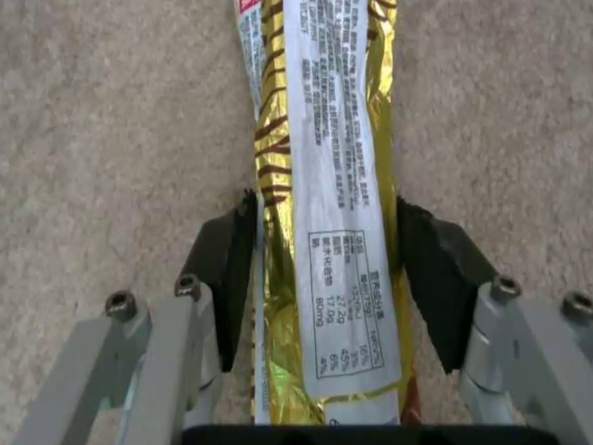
Q: What depth does the camera see the point at (44, 13) at? Round it.
A: 0.12 metres.
Q: Checking: how far is the point at (44, 13) from the point at (549, 259)? Round it.
A: 0.20 metres.
Q: What is the distance between the camera and the point at (149, 74)? Round it.
A: 0.12 metres.
Q: I'd like the distance from the camera to the point at (549, 259). Round it.
A: 0.11 metres.
Q: Please report the distance between the lens and the point at (583, 199). Round it.
A: 0.11 metres.
Q: What's the camera depth reading for the point at (431, 202)? Round it.
A: 0.12 metres.
